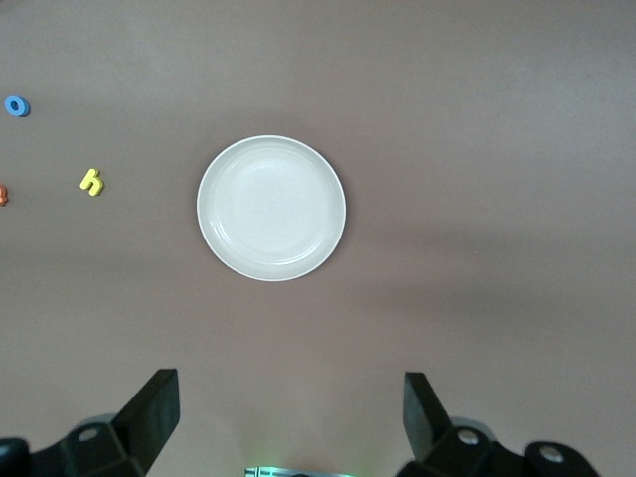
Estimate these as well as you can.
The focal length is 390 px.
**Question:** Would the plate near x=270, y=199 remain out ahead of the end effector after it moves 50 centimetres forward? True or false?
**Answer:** False.

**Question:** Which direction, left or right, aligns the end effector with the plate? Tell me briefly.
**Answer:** From what I can see, left.

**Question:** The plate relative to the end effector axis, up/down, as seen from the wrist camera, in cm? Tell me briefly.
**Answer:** That's 7.3 centimetres up, gripper frame.

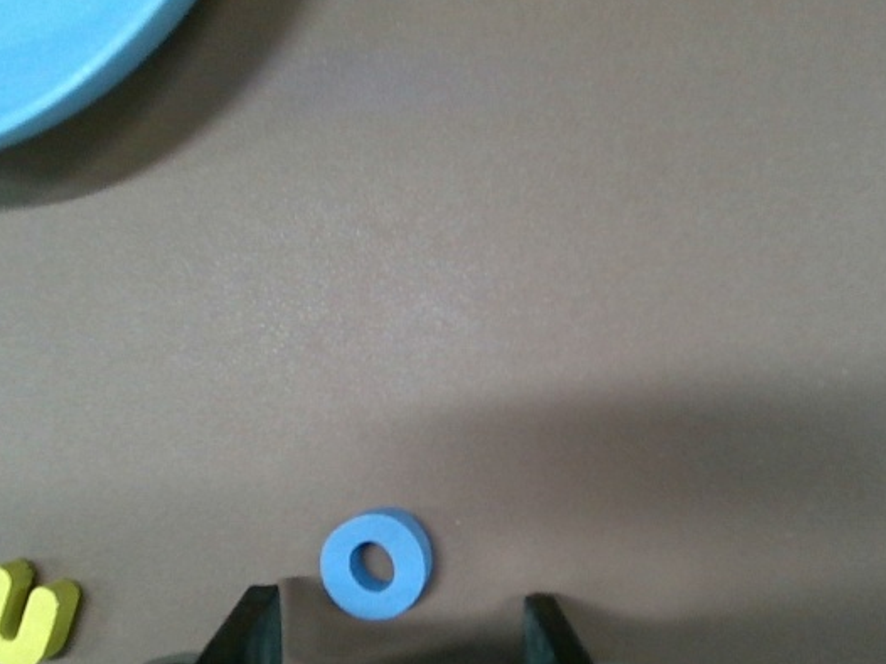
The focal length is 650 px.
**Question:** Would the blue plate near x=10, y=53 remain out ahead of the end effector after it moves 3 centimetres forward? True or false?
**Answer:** False.

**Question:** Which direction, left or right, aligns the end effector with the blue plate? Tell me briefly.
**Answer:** From what I can see, left.

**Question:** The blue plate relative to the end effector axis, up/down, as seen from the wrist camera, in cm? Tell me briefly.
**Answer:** That's 14.2 centimetres up, gripper frame.

